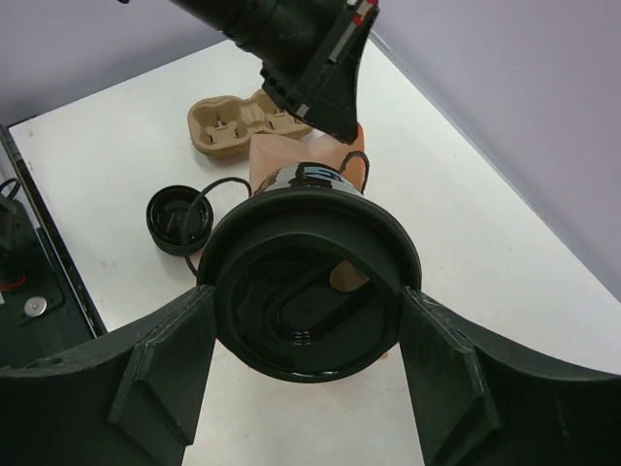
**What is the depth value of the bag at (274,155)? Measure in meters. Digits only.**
0.336

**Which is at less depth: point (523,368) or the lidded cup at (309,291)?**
point (523,368)

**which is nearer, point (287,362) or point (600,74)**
point (287,362)

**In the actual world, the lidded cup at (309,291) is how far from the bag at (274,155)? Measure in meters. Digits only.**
0.213

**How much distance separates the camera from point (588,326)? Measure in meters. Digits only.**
0.604

